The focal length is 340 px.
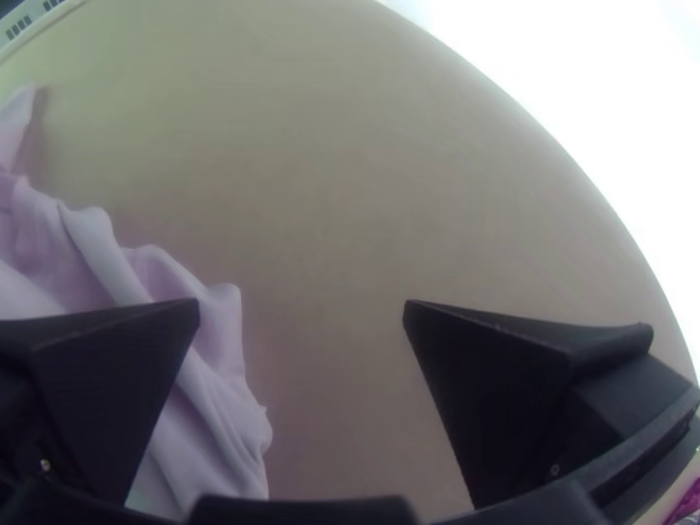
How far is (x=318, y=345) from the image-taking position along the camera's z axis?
0.548ft

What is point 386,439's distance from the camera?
15.6 cm

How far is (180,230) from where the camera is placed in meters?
0.176

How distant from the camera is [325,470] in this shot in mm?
148

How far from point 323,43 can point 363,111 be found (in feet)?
0.279

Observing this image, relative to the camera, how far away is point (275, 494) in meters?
0.141

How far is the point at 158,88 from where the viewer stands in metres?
0.207

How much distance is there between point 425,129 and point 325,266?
11.9 cm

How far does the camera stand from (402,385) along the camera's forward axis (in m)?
0.165

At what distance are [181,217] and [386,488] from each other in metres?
0.193

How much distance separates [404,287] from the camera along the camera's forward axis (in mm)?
180

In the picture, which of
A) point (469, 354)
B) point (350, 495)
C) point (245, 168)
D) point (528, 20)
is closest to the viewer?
point (469, 354)

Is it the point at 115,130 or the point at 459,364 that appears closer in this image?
the point at 459,364

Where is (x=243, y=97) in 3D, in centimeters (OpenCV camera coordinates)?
(-7.4, -11.7, 20.9)

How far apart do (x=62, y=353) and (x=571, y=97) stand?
15.54 inches

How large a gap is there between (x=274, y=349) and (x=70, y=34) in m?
0.453

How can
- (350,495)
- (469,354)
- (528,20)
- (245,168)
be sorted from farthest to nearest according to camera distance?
(528,20)
(245,168)
(350,495)
(469,354)

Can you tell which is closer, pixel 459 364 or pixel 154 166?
pixel 459 364

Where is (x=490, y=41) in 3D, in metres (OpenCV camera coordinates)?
(0.153, -0.216, 0.264)

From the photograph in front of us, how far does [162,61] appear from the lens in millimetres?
217

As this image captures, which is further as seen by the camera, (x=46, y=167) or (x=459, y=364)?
(x=46, y=167)

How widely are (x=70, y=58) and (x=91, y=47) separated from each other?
0.030 metres

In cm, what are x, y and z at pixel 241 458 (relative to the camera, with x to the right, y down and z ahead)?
(-4.4, 8.9, 12.5)
